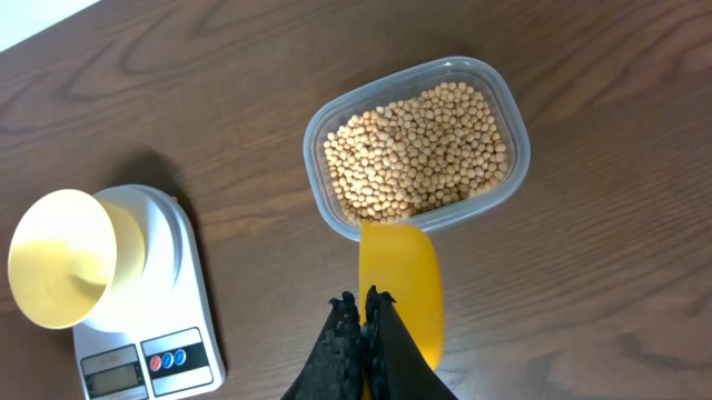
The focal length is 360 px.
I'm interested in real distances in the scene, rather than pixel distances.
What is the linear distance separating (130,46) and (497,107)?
16.86 inches

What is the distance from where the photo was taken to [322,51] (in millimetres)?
375

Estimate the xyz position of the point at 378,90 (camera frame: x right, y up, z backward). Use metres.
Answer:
(0.020, 0.084, -0.280)

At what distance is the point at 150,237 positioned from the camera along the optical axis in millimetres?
344

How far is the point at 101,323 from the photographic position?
348mm

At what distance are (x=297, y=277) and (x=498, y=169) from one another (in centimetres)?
20.5

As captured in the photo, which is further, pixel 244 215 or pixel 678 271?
pixel 244 215

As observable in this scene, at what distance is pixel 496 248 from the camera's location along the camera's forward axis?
0.31 metres

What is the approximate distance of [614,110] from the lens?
30.6 centimetres

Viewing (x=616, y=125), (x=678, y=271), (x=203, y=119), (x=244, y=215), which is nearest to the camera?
(x=678, y=271)

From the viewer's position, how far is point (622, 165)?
298 millimetres

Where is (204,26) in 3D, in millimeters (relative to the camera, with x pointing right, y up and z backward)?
(-171, 199, -413)

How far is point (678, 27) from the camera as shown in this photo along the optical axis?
30.6 cm

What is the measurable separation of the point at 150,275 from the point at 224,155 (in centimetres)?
13.8

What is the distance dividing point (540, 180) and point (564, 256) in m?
0.07

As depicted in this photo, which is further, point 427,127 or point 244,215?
point 244,215

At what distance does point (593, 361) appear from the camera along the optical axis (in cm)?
28.3
